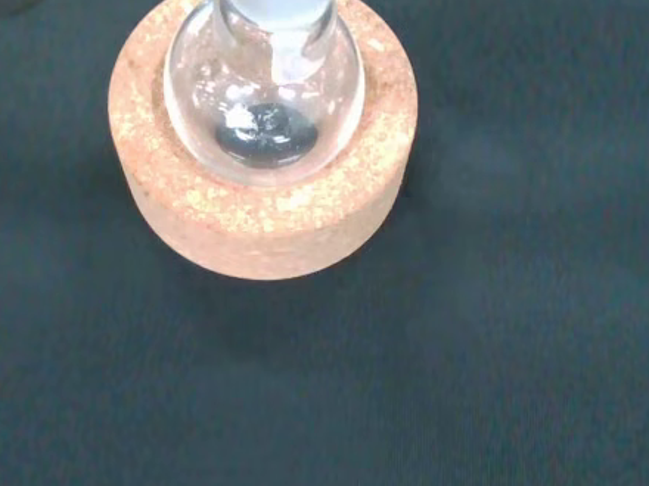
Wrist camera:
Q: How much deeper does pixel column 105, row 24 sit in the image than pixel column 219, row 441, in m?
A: roughly 0.047 meters
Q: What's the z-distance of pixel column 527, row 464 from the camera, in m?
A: roughly 0.224 meters
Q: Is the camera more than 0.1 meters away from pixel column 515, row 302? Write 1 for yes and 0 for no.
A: 1
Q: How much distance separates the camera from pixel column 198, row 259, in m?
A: roughly 0.237 meters
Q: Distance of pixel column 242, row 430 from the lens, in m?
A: roughly 0.223 meters
